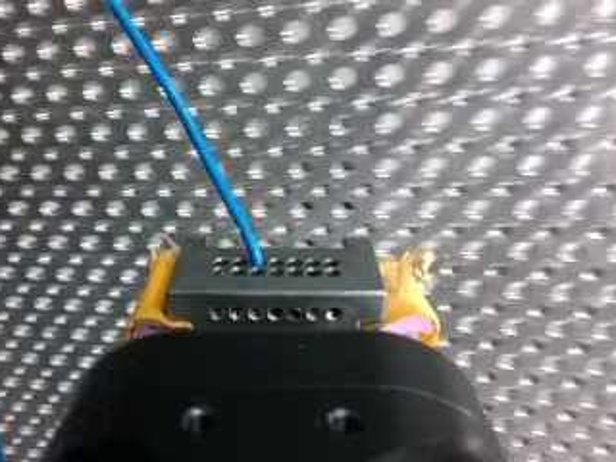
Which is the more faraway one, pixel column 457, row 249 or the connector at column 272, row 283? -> Pixel column 457, row 249, by depth.
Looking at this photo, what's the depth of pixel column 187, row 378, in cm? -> I'd say 7.7 centimetres.
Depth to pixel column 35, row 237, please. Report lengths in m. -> It's about 0.317 metres away.
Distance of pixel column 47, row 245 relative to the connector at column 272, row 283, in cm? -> Best guess: 24.5 centimetres.
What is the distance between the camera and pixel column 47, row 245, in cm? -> It's about 31.7 centimetres away.
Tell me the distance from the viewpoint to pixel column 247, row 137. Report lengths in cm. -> 27.0 centimetres from the camera.
